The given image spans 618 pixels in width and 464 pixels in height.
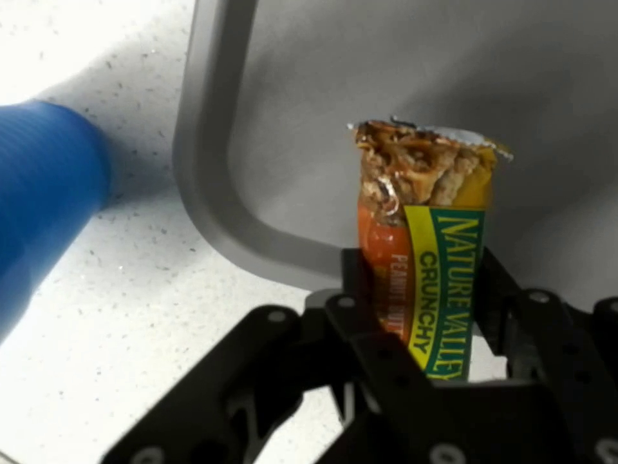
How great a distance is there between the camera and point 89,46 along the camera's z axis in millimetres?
205

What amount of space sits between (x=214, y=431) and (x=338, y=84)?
0.511 feet

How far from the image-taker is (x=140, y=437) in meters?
0.083

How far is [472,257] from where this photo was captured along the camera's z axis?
0.144 metres

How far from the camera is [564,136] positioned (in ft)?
0.668

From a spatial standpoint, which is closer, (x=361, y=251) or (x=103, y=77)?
(x=361, y=251)

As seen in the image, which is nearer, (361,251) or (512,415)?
(512,415)

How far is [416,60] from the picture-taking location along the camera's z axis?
195 mm

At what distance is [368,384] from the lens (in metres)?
0.089

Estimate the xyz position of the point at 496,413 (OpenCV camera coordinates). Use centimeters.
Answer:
(3.5, 3.4, 8.6)

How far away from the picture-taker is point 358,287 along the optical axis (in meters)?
0.138

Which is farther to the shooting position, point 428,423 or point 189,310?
point 189,310

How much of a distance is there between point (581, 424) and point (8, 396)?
325 mm

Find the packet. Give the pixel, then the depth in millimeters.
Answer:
(423, 193), 140 millimeters

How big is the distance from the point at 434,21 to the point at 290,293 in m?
0.148

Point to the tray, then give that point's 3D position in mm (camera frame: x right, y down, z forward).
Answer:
(300, 116), at (-3, -51, 208)

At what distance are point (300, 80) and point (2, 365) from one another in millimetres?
242

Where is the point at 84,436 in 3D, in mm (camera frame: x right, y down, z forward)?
(-143, 130, 309)

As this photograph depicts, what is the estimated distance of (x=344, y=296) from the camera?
0.131 m
